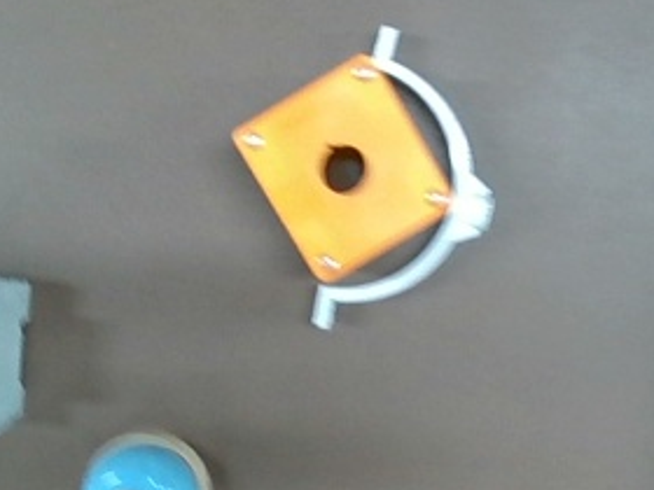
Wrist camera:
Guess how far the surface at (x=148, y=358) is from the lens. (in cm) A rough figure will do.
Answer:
50 cm
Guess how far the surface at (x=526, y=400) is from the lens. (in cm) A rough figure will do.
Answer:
47 cm
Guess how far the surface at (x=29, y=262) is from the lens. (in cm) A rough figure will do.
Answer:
50 cm
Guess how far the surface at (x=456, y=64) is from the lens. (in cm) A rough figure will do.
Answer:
46 cm
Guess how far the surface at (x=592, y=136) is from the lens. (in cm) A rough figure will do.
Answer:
46 cm
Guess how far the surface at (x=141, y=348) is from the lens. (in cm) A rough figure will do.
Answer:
50 cm
